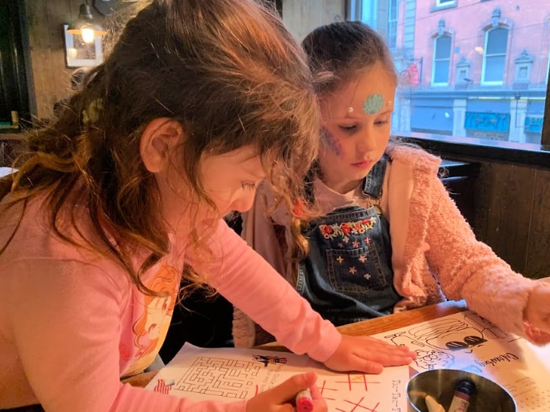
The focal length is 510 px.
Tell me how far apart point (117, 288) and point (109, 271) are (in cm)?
2

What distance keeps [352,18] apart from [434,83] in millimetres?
794

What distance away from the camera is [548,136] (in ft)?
5.11

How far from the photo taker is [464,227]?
1040 millimetres

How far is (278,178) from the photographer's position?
681 mm

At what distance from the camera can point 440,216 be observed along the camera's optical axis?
1.05 m

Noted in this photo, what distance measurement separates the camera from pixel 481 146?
1.67m

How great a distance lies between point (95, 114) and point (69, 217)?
125 mm

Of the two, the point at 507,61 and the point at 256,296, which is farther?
the point at 507,61

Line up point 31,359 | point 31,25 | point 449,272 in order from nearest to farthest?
point 31,359 → point 449,272 → point 31,25

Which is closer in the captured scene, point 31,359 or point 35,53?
point 31,359

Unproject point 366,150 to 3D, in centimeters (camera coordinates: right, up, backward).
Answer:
(18, 11, -98)

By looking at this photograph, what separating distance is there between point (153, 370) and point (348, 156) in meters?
0.53

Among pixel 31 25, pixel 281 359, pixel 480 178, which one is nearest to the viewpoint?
pixel 281 359

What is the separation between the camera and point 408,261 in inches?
41.6

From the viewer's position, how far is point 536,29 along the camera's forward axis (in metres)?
1.89

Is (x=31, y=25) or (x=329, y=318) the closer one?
(x=329, y=318)

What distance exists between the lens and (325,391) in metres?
0.66

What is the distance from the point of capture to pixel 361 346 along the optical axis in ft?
2.40

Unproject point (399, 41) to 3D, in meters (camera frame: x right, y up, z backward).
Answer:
(0.66, 0.87, -2.70)

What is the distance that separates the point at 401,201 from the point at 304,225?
214mm

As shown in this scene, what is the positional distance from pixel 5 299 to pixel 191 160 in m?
0.23

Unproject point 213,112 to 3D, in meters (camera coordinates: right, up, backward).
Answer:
(-0.06, 0.10, -0.53)
